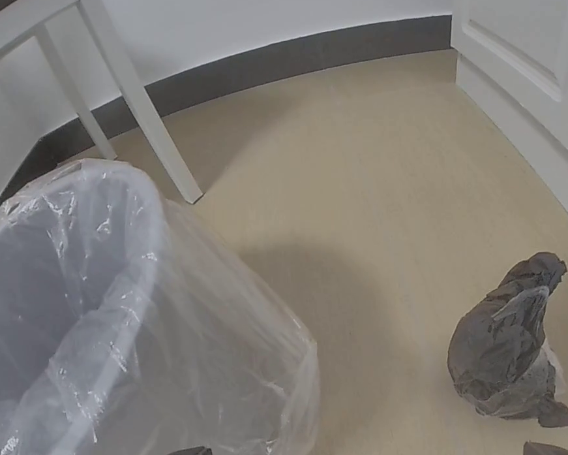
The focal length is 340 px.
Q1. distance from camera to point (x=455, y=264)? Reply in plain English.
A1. The distance from the camera to point (x=455, y=264) is 14.7 inches.

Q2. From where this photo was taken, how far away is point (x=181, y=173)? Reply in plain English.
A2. The estimated depth of point (x=181, y=173) from the camera is 22.0 inches.

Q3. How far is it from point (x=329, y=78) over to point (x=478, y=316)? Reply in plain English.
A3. The direct distance between point (x=329, y=78) and point (x=478, y=316) works out to 29.1 inches.

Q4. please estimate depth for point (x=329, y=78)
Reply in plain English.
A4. The depth of point (x=329, y=78) is 31.5 inches.

